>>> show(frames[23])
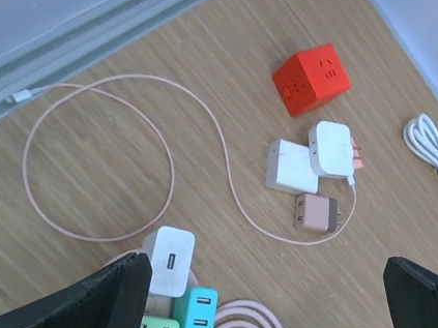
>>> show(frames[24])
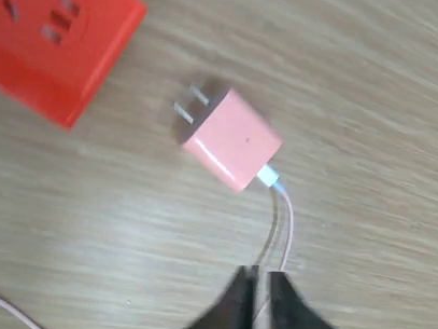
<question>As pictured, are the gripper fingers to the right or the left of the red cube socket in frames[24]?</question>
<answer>right</answer>
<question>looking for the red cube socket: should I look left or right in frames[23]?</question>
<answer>right</answer>
